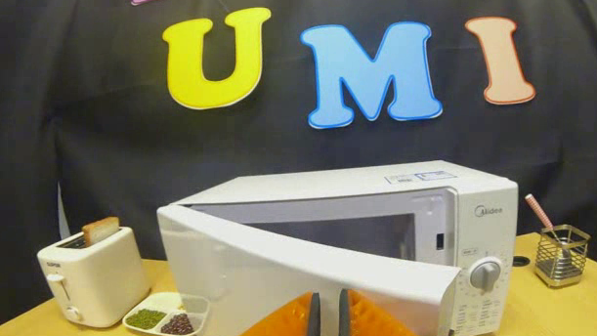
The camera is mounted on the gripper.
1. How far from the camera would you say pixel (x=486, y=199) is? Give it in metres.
I'd estimate 0.283 m.
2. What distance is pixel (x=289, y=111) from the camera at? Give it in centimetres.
76.9 cm, roughly.
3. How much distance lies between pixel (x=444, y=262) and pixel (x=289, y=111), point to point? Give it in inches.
About 22.3 in apart.
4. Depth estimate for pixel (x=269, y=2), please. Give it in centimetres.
About 77.0 cm.
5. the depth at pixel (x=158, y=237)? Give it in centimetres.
81.8 cm, roughly.
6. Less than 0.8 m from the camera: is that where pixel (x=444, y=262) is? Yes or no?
yes
